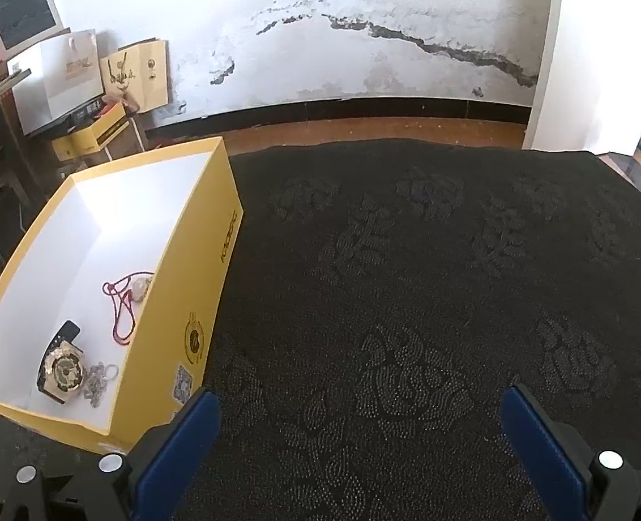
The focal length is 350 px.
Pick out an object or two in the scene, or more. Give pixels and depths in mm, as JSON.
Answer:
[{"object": "yellow box", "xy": [197, 286], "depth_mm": 282}, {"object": "gold watch", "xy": [64, 371], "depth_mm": 260}, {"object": "white wall", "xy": [356, 8], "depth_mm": 1221}, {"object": "black floral tablecloth", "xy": [413, 291], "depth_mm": 319}]

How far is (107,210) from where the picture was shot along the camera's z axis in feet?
1.367

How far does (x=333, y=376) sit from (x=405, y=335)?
7.1cm

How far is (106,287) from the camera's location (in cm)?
36.5

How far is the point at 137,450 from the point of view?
0.073m

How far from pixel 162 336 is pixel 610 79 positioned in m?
1.747

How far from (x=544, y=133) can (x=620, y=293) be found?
1078 millimetres

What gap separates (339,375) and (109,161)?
55.19 inches

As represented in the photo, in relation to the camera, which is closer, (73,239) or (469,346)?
(469,346)

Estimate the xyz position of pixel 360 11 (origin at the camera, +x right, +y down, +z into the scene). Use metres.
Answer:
(0.141, -1.099, 1.227)

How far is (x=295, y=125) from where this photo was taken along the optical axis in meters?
1.618

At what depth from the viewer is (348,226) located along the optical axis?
0.391m

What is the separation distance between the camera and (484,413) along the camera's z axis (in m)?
0.230

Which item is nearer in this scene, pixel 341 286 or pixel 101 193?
pixel 341 286

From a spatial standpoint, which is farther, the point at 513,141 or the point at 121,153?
the point at 513,141

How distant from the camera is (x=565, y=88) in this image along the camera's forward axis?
93.4cm

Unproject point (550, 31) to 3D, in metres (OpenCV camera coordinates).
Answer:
(0.733, -0.804, 0.785)

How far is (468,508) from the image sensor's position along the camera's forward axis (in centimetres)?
18.2
